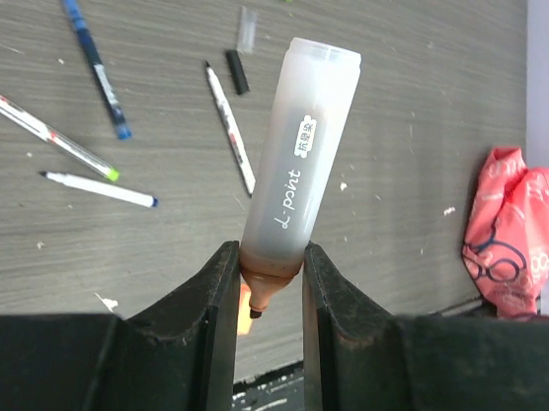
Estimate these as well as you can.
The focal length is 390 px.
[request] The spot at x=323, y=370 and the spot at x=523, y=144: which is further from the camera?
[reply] spot at x=523, y=144
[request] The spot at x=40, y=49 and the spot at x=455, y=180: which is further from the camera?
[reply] spot at x=455, y=180
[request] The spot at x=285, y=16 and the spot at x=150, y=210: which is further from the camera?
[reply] spot at x=285, y=16
